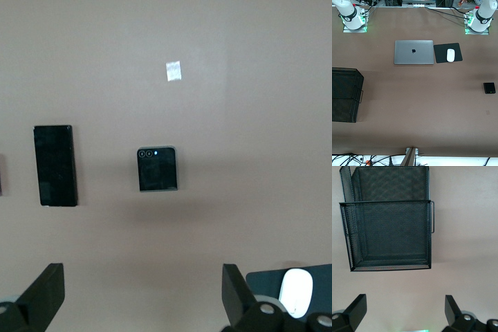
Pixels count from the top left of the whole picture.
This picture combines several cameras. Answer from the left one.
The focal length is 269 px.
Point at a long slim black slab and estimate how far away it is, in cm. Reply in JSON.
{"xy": [56, 166], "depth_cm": 50.5}
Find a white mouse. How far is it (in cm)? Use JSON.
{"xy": [296, 292], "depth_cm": 52.1}
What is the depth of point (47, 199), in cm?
52.0
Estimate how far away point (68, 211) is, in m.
0.529
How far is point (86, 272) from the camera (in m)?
0.555
